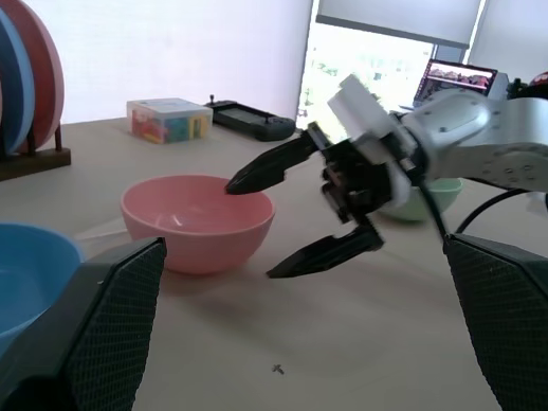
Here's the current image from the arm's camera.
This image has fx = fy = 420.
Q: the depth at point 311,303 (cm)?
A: roughly 31.0 centimetres
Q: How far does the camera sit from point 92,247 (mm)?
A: roughly 354 millimetres
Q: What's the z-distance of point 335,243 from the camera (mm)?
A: roughly 299 millimetres
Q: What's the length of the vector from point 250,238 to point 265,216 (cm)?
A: roughly 4.3 centimetres
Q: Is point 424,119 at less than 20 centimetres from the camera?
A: no
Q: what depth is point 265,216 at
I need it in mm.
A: roughly 356 millimetres
